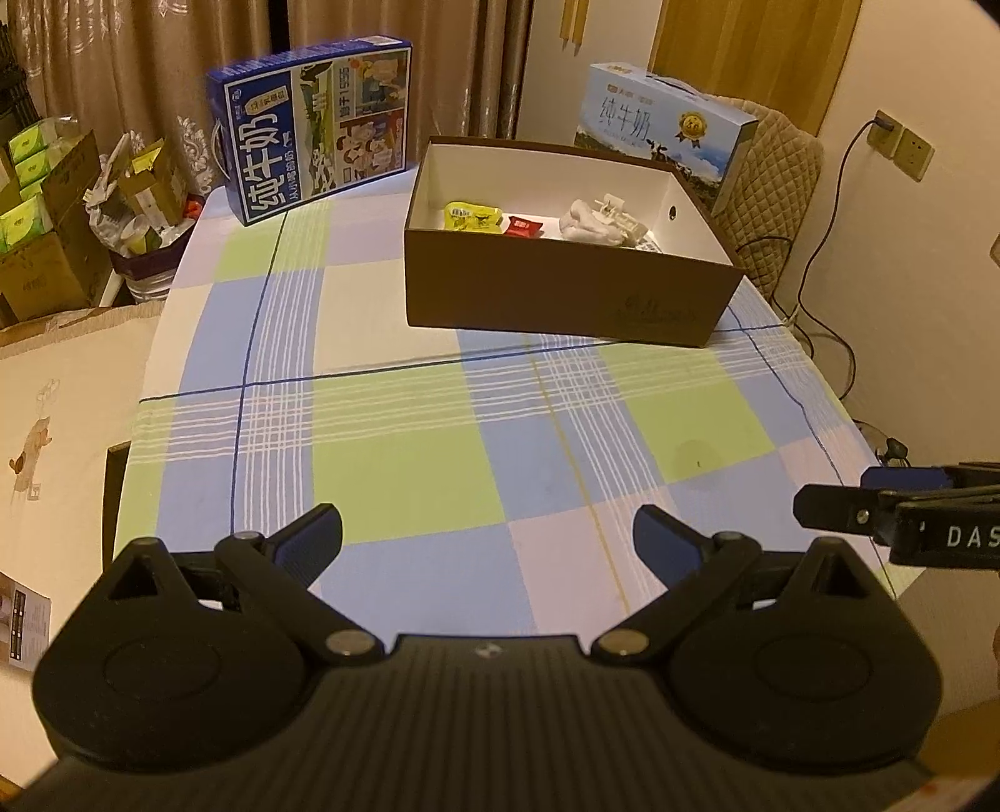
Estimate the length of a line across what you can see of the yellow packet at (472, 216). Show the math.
Physical size: about 7.9 cm
Edge pixels: (444, 215), (502, 219)
Size in pixels = sqrt((502 - 444)^2 + (219 - 215)^2) = 58 px
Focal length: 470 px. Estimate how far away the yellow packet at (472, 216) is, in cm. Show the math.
Depth = focal length * physical size / size in pixels = 470 * 7.9 / 58 = 64.0 cm
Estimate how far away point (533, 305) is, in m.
0.458
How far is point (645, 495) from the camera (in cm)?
38.0
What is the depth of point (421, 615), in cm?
30.2
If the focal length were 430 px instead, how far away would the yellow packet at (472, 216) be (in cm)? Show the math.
Depth = focal length * physical size / size in pixels = 430 * 7.9 / 58 = 58.6 cm
